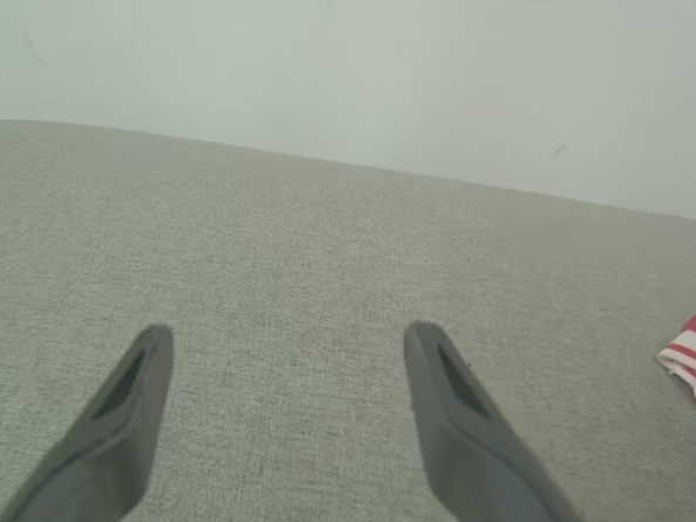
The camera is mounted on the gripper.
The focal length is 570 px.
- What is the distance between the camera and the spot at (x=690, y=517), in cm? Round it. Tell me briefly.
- The spot at (x=690, y=517) appears at a camera distance of 22 cm.
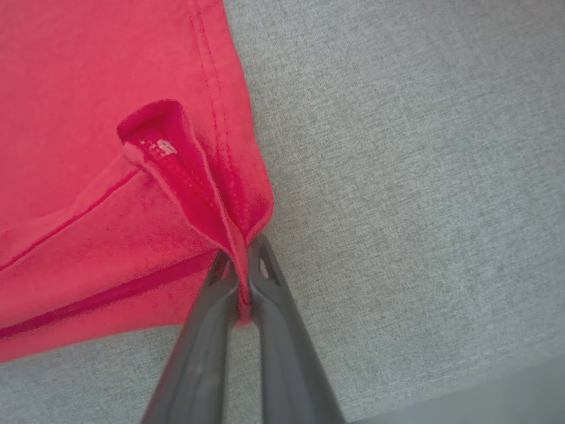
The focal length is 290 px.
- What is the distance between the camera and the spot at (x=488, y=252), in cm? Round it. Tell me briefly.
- The spot at (x=488, y=252) appears at a camera distance of 13 cm.
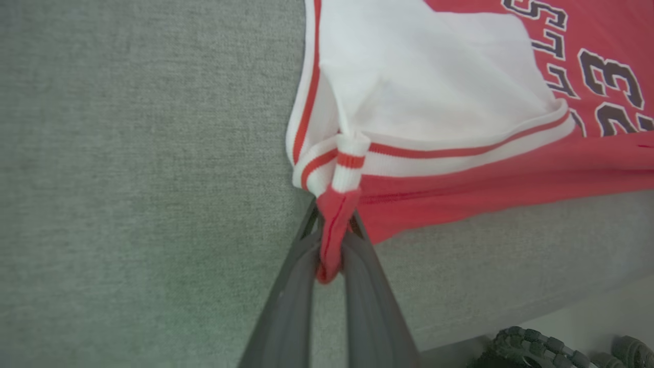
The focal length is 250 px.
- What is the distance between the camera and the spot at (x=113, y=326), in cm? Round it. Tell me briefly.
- The spot at (x=113, y=326) appears at a camera distance of 9 cm.
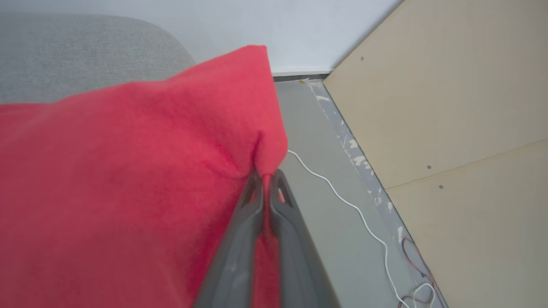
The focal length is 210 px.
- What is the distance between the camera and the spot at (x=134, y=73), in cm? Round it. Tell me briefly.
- The spot at (x=134, y=73) appears at a camera distance of 26 cm.
